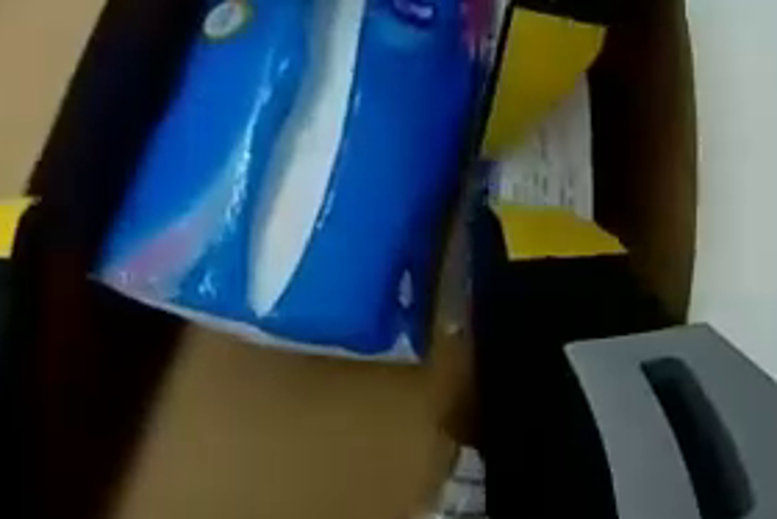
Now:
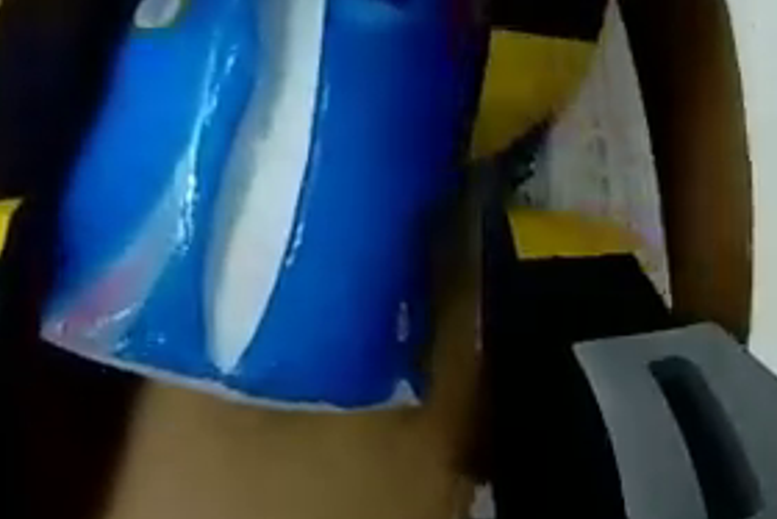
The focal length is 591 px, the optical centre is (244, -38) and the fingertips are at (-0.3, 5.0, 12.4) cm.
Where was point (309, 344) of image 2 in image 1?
[331, 297]
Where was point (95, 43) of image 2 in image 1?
[168, 45]
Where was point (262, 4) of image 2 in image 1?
[310, 20]
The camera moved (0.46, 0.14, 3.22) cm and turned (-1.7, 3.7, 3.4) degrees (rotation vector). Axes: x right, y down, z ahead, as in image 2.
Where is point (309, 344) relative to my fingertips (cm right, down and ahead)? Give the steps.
Same point in image 1: (331, 297)
Lens distortion: too large to triangulate
Estimated depth ≈ 10.0 cm
Right of the camera ≈ 1.3 cm
Down from the camera ≈ 7.7 cm
Offset = (right, down, depth) − fingertips = (1.3, 7.7, 10.0) − (-0.3, 5.0, 12.4) = (1.6, 2.7, -2.4) cm
Between the fingers? no
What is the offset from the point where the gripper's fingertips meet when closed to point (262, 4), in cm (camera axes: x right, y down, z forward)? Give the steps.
Same point in image 1: (310, 20)
Lens distortion: small
Corrected for the turn = (310, 20) rotated by (1.7, -3.7, -3.4) degrees = (274, -1)
Disparity in x = 274 − 262 = 12 px
Pixels from centre = 274 − 244 = 30 px
Depth = (focal length × move right − pixels from centre × move ahead) ÷ disparity = (591 × 0.46 − 30 × 3.22) ÷ 12 = (271.86 − 96.6) ÷ 12 = 175.26 ÷ 12 = 14.6 cm
Right of the camera = (x − centre x) × depth ÷ focal length = (262 − 244) × 14.6 ÷ 591 = 0.4 cm
Down from the camera = (y − centre y) × depth ÷ focal length = (4 − (-38)) × 14.6 ÷ 591 = 1.0 cm
Offset = (right, down, depth) − fingertips = (0.4, 1.0, 14.6) − (-0.3, 5.0, 12.4) = (0.7, -4.0, 2.2) cm
Between the fingers? no
